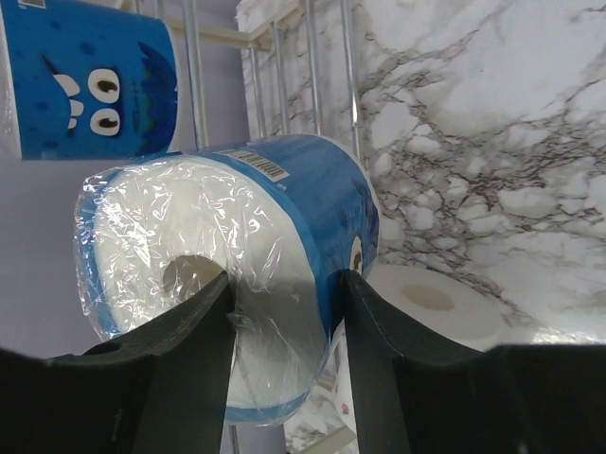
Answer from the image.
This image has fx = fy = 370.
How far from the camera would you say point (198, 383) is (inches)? roughly 3.6 inches
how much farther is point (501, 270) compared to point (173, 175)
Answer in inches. roughly 6.5 inches
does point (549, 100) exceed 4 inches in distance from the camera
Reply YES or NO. YES
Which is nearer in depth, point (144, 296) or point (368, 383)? point (368, 383)
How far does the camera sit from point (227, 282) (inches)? roughly 5.0 inches
